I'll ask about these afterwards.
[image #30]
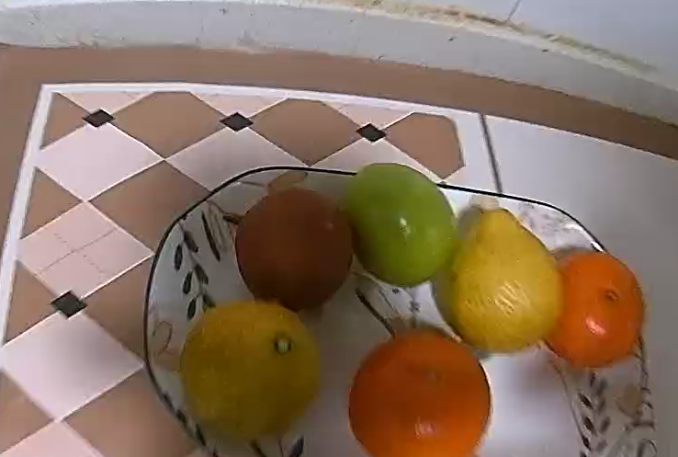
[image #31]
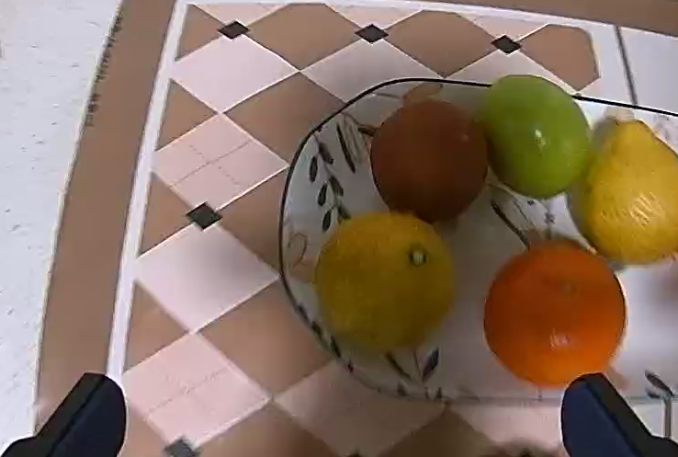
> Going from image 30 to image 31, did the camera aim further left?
yes
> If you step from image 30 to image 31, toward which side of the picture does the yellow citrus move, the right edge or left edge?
right edge
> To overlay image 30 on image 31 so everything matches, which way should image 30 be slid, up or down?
up
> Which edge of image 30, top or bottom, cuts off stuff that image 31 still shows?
bottom
